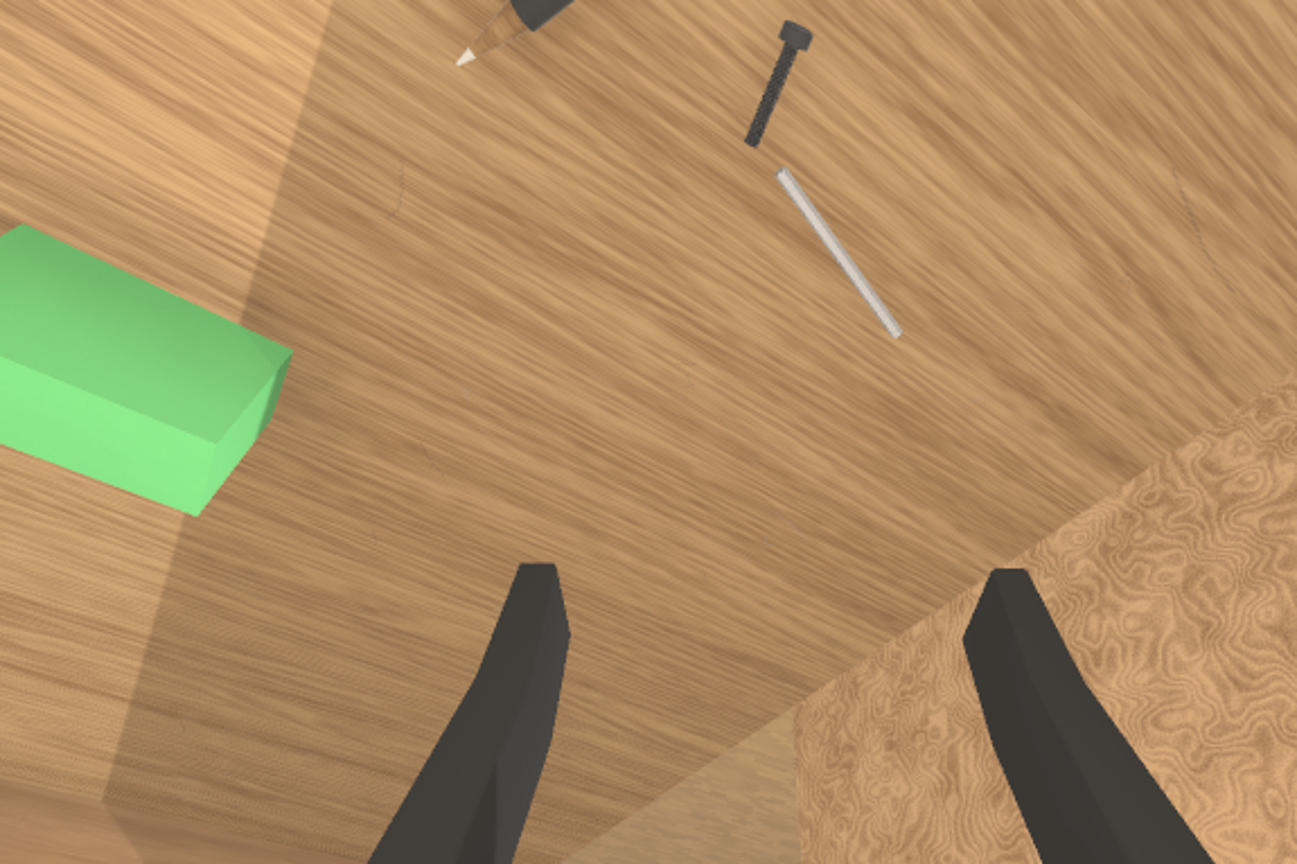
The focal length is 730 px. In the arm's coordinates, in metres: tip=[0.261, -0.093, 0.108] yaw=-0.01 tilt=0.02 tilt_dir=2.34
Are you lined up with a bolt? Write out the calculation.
Bolt: at (779, 75)
Spot straight below the gripper: (755, 255)
Offset right in the image: about 0.003 m
Offset up in the image: about 0.048 m
Image right, in the arm's axes = (cos(yaw), sin(yaw)) = (cos(-0.01), sin(-0.01)) = (1.000, -0.010)
Image up, in the arm's axes = (-sin(yaw), cos(yaw)) = (0.010, 1.000)
Move = offset right * image right + offset up * image up = 0.003 * (1.000, -0.010) + 0.048 * (0.010, 1.000) = (0.003, 0.048) m
Goal = tip + move = (0.261, -0.093) + (0.003, 0.048) = (0.264, -0.045) m
Distance to move = sqrt(0.003^2 + 0.048^2) = 0.048 m
Lined up (within 0.02 m)? 0.048 >= 0.02, so no
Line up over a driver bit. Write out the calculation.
Driver bit: at (837, 251)
Spot straight below the gripper: (755, 255)
Offset right in the image: about 0.023 m
Offset up in the image: about 0.003 m
Image right, in the arm's axes = (cos(yaw), sin(yaw)) = (cos(-0.01), sin(-0.01)) = (1.000, -0.010)
Image up, in the arm's axes = (-sin(yaw), cos(yaw)) = (0.010, 1.000)
Move = offset right * image right + offset up * image up = 0.023 * (1.000, -0.010) + 0.003 * (0.010, 1.000) = (0.023, 0.003) m
Goal = tip + move = (0.261, -0.093) + (0.023, 0.003) = (0.284, -0.090) m
Distance to move = sqrt(0.023^2 + 0.003^2) = 0.023 m
Lined up already (within 0.02 m)? 0.023 >= 0.02, so no
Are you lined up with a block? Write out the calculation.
Block: at (127, 375)
Spot straight below the gripper: (755, 255)
Offset right in the image: about -0.170 m
Offset up in the image: about -0.022 m
Image right, in the arm's axes = (cos(yaw), sin(yaw)) = (cos(-0.01), sin(-0.01)) = (1.000, -0.010)
Image up, in the arm's axes = (-sin(yaw), cos(yaw)) = (0.010, 1.000)
Move = offset right * image right + offset up * image up = -0.170 * (1.000, -0.010) + (-0.022) * (0.010, 1.000) = (-0.170, -0.020) m
Goal = tip + move = (0.261, -0.093) + (-0.170, -0.020) = (0.091, -0.113) m
Distance to move = sqrt((-0.170)^2 + (-0.020)^2) = 0.171 m
Lined up (within 0.02 m)? 0.171 >= 0.02, so no
